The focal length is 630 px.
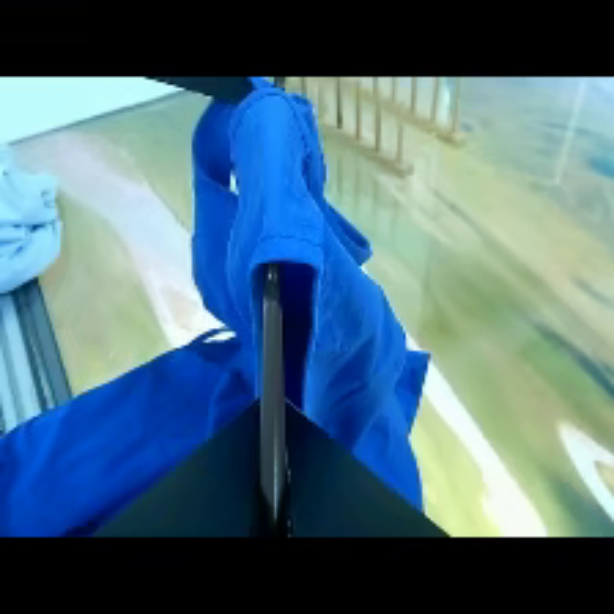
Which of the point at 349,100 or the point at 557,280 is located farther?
the point at 349,100

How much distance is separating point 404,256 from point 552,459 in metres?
0.293

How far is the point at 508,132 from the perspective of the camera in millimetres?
887

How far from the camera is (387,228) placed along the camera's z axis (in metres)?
0.775

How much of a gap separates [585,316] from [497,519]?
260 mm

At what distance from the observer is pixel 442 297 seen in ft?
2.250

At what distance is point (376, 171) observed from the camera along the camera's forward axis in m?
0.860

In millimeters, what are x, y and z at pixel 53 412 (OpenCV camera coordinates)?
(-183, 63, 543)

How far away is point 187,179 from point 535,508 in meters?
0.621

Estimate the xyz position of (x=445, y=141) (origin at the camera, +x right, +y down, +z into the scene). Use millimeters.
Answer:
(252, -280, 890)

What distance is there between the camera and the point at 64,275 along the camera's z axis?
775mm

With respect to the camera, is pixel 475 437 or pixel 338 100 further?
pixel 338 100

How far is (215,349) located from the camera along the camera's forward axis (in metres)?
0.606

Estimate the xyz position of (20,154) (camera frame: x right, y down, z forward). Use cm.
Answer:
(-38.5, -28.9, 98.9)

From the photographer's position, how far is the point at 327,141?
0.928 metres

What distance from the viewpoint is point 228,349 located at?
1.992 feet

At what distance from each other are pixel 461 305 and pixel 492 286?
0.149ft

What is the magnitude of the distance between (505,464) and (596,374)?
5.55 inches

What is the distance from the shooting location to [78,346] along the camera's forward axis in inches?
27.18

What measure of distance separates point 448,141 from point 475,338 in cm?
37.6

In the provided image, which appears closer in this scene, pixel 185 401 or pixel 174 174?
pixel 185 401
